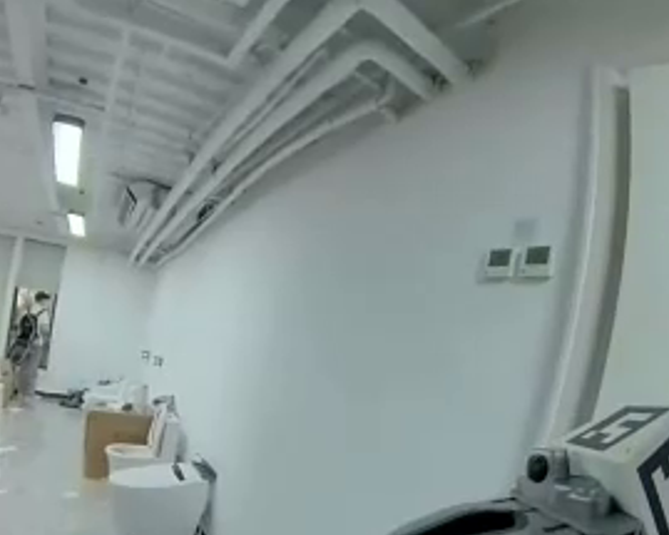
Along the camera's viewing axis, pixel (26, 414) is 364cm out.
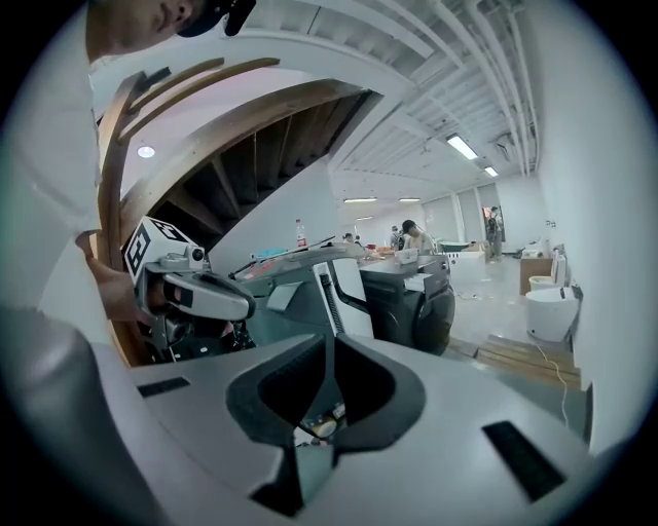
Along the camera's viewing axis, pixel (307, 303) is 63cm out.
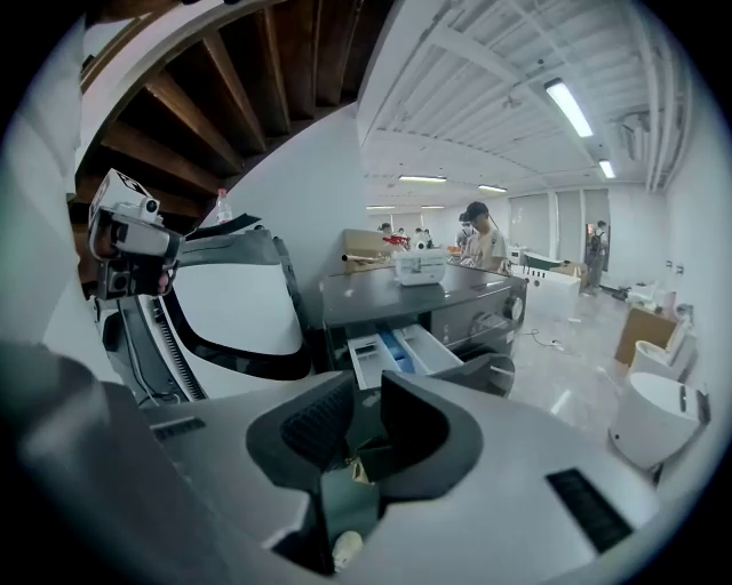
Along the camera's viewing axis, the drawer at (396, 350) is 31cm out.
